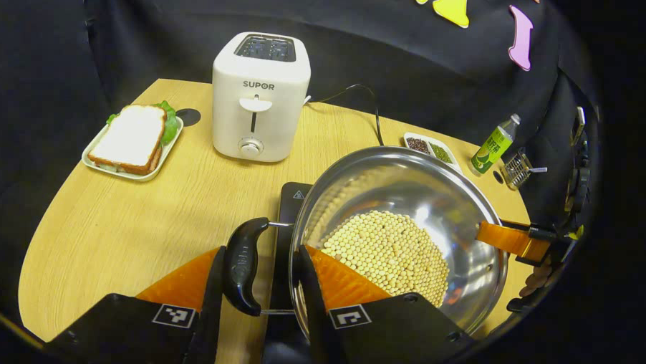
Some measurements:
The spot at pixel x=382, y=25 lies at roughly 17 in from the camera.
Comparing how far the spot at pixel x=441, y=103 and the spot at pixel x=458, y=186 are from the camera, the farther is the spot at pixel x=441, y=103.
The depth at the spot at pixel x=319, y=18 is 16 in.
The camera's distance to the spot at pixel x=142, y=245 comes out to 8 in.
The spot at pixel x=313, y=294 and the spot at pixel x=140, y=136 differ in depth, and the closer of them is the spot at pixel x=313, y=294.
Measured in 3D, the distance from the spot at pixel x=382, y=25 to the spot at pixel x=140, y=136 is 23 in.
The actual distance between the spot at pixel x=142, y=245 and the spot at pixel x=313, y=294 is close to 9 in.
